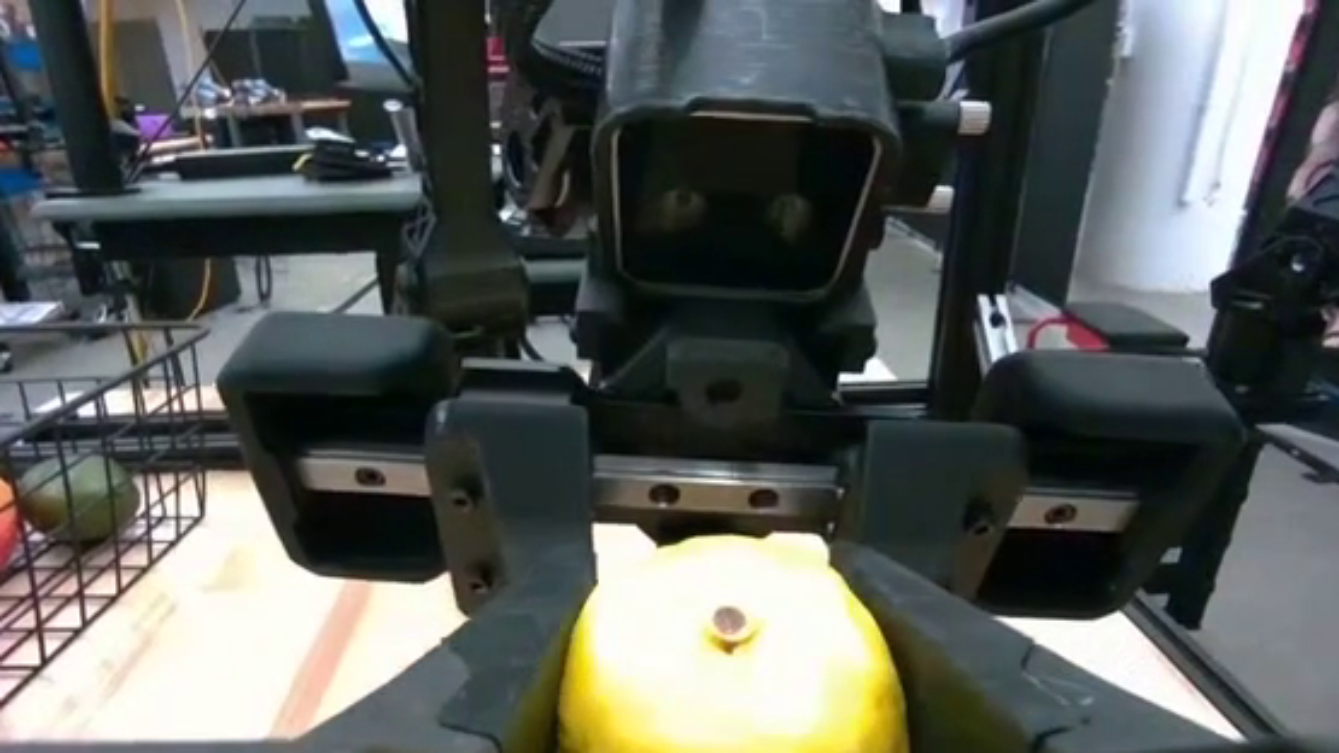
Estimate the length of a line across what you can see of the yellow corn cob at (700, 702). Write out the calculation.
Physical size ≈ 3.5 cm
Endpoints: (560, 702), (903, 702)
Size in the image = 903 − 560 = 343 px
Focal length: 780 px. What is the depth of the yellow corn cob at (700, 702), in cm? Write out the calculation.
Depth = focal length × physical size ÷ size in the image = 780 × 3.5 ÷ 343 = 8.0 cm
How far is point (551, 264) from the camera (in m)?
0.852
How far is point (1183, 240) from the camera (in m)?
3.527
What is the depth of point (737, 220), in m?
0.142
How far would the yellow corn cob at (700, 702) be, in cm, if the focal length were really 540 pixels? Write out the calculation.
Depth = focal length × physical size ÷ size in the image = 540 × 3.5 ÷ 343 = 5.5 cm
